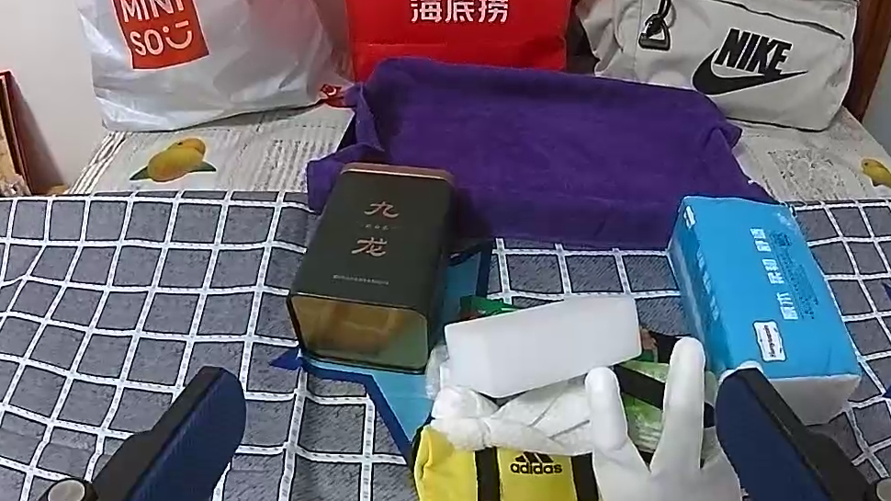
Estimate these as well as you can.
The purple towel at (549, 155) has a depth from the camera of 19.5 in.
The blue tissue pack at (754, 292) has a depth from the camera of 12.0 in.
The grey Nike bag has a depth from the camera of 20.9 in.
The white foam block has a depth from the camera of 9.5 in.
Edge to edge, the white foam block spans 1.4 in.
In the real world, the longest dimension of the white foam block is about 3.6 in.
